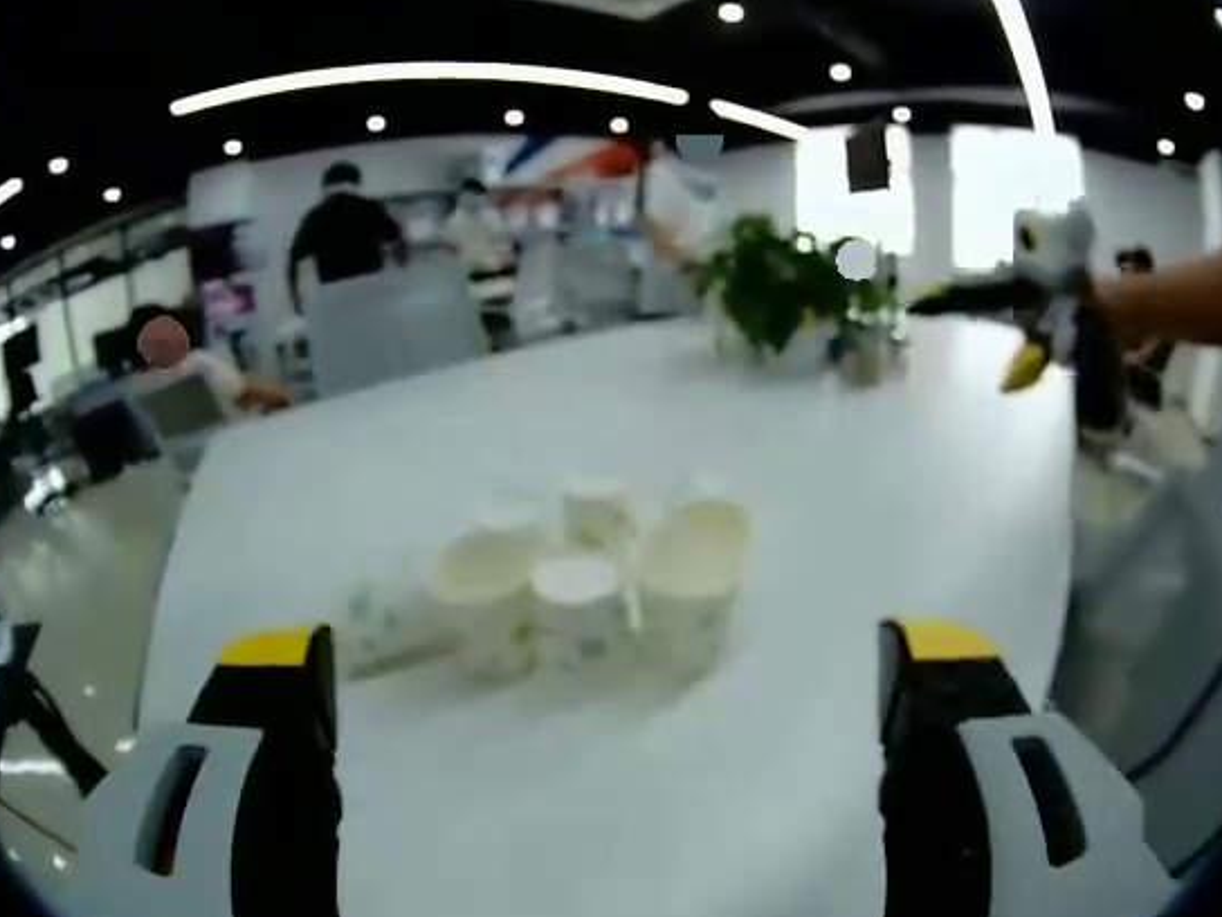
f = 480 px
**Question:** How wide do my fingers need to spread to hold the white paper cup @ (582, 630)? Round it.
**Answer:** 5 cm

